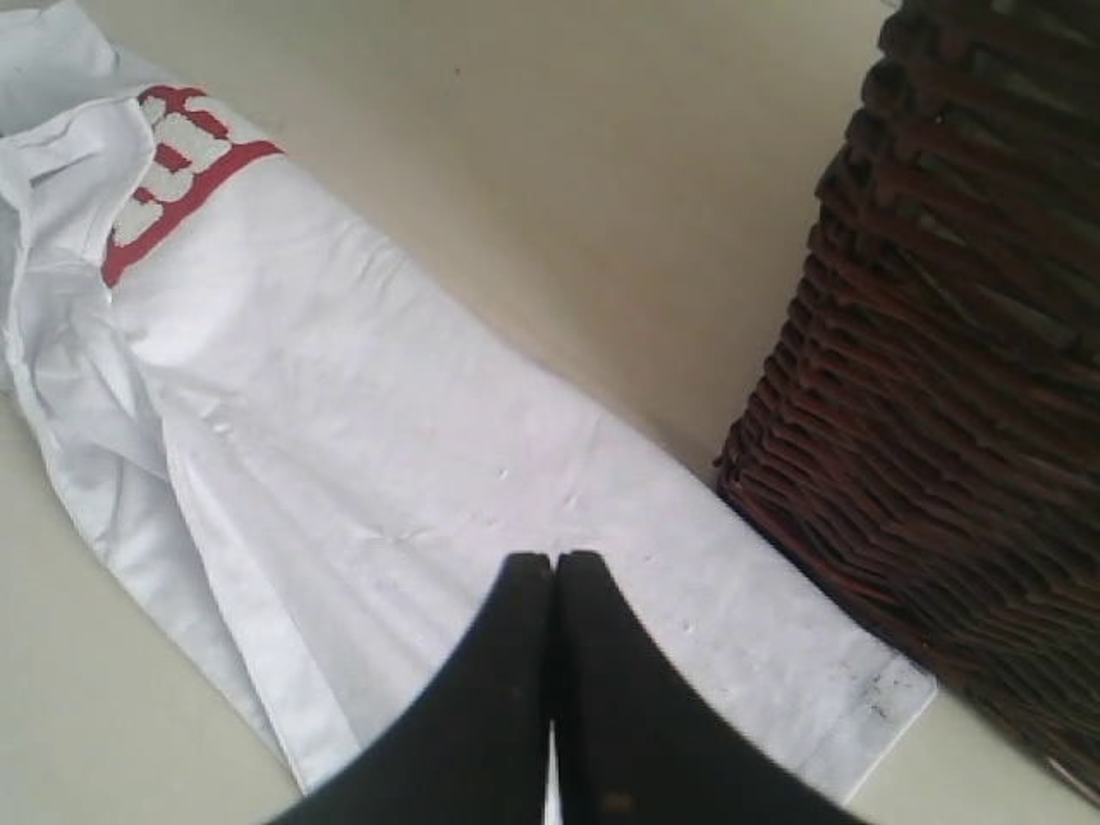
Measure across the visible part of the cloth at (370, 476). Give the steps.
True span ≈ 19.5 cm
Opposite edges: (211, 678), (486, 331)
Span in the image = √((486 − 211)² + (678 − 331)²) = 443 px
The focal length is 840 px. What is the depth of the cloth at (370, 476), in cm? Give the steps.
Distance = focal length × true span / span in the image = 840 × 19.5 / 443 = 37.0 cm
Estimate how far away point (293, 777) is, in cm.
33.7
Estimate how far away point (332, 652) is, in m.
0.351
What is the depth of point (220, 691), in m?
0.351
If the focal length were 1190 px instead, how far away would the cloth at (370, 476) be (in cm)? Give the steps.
Distance = focal length × true span / span in the image = 1190 × 19.5 / 443 = 52.4 cm
